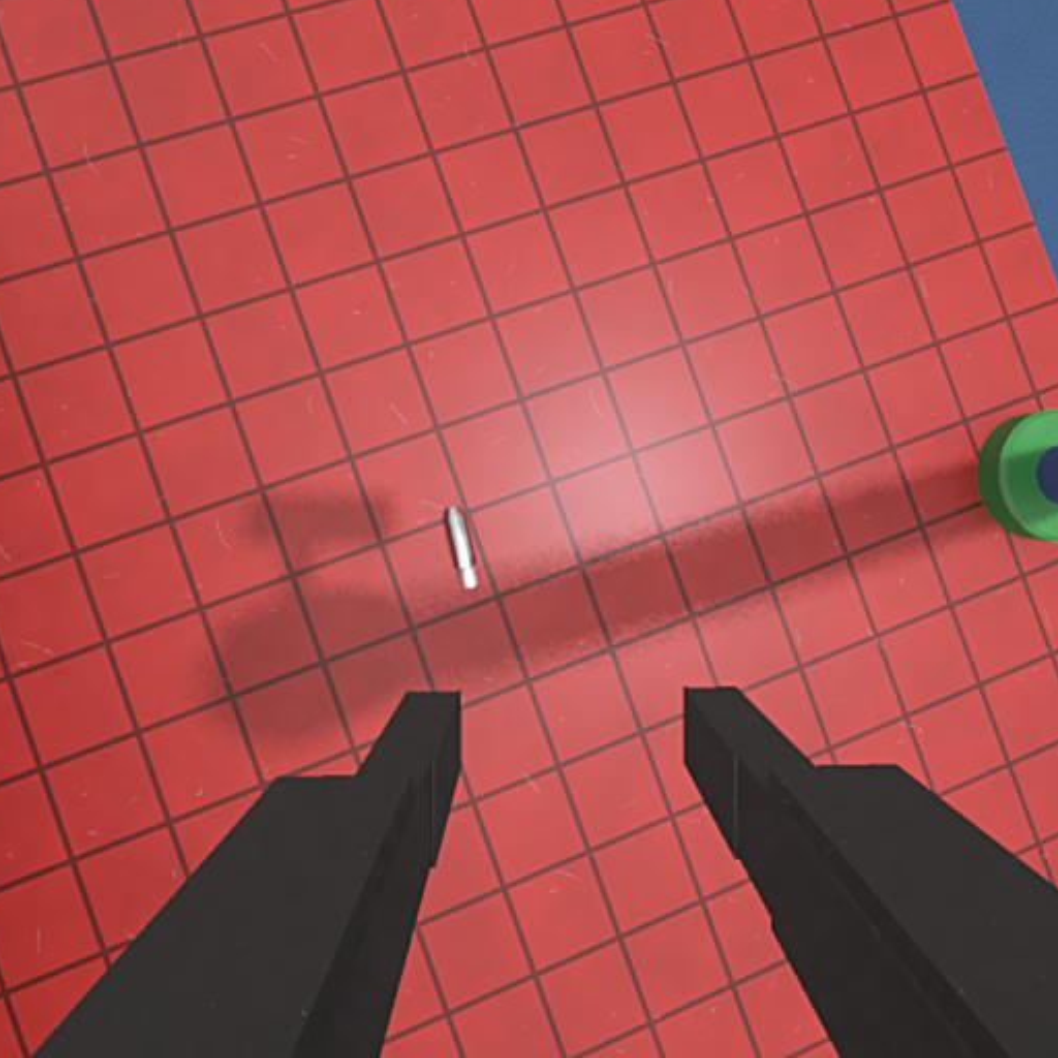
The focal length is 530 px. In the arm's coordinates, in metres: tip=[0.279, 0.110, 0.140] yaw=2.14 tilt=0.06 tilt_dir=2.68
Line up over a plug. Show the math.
Plug: pixel (461, 546)
Spot straight below the gripper: (535, 595)
Error right in the picture ≈ -0.046 m
Error up in the picture ≈ 0.034 m
Picture right, in the arm's axes = (cos(yaw), sin(yaw)) = (cos(2.14), sin(2.14)) = (-0.539, 0.842)
Picture up, in the arm's axes = (-sin(yaw), cos(yaw)) = (-0.842, -0.539)
Move = error right × picture right + error up × picture up = -0.046 × (-0.539, 0.842) + 0.034 × (-0.842, -0.539) = (-0.004, -0.057) m
New position = tip + move = (0.279, 0.110) + (-0.004, -0.057) = (0.275, 0.053) m
Distance to move = √((-0.004)² + (-0.057)²) = 0.057 m
Lined up to begin with (within 0.02 m)? 0.057 ≥ 0.02, so no
